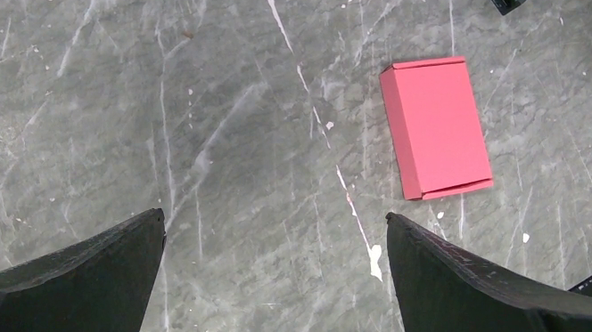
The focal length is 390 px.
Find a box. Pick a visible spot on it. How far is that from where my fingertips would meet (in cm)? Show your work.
Where the fingertips would meet: pixel (273, 219), depth ≈ 14.9 cm
Box: pixel (431, 109), depth ≈ 36.1 cm
Forward = object depth - fingertip depth = 36.1 - 14.9 = 21.2 cm
Right of the fingertips ≈ 13.9 cm
Down from the fingertips ≈ -7.9 cm
Distance = √(forward² + right² + down²) = √(21.2² + 13.9² + (-7.9)²) = 26.6 cm
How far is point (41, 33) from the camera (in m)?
0.304
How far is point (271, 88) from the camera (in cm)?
34.9
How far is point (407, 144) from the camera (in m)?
0.355
